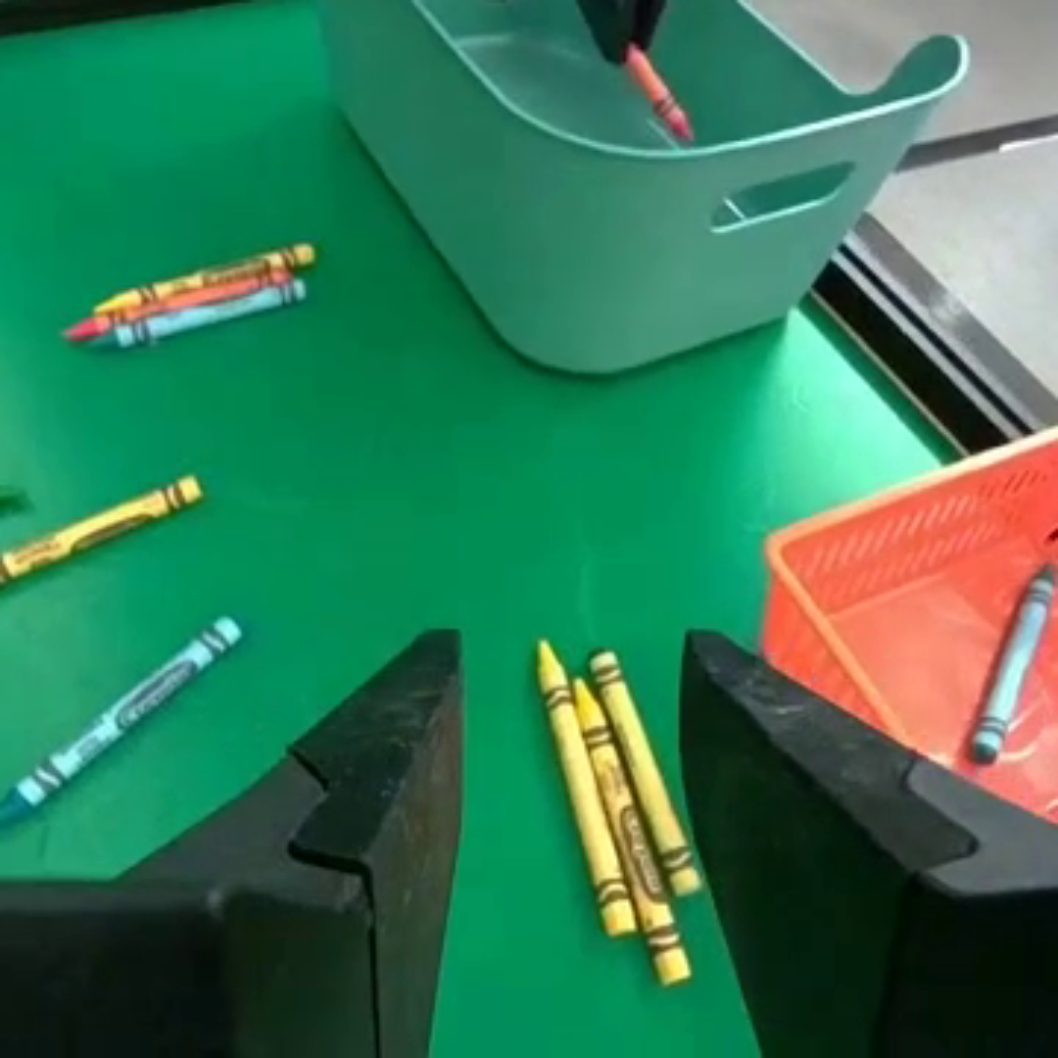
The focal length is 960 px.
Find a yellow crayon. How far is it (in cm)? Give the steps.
Position in the image: (618, 806)
Opposite edges: (576, 679), (677, 983)
Size in the image = √((677 - 576)² + (983 - 679)²) = 320 px
Real size ≈ 9.1 cm
Distance = focal length · real size / size in the image = 960 · 9.1 / 320 = 27.3 cm
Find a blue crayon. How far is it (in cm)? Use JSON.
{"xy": [216, 642], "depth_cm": 30.1}
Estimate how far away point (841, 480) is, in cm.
37.3
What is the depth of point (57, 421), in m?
0.35
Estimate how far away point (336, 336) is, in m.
0.39
